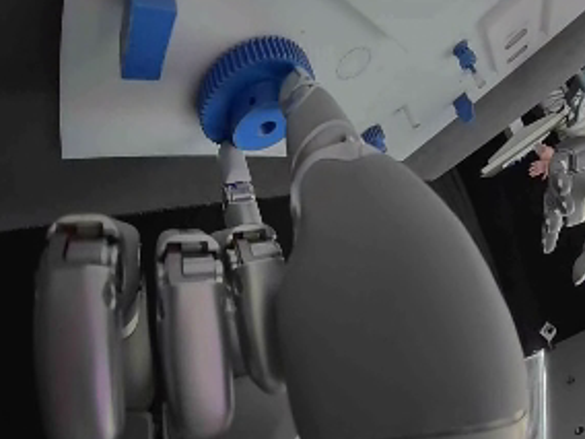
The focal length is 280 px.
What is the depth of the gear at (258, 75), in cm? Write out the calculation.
Actual size ≈ 4.9 cm
Opposite edges: (225, 143), (277, 38)
Size in pixels = √((277 - 225)² + (143 - 38)²) = 117 px
Depth = focal length × actual size / size in pixels = 280 × 4.9 / 117 = 11.7 cm
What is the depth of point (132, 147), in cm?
13.1
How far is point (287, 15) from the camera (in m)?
0.106
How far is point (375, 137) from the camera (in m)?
0.236
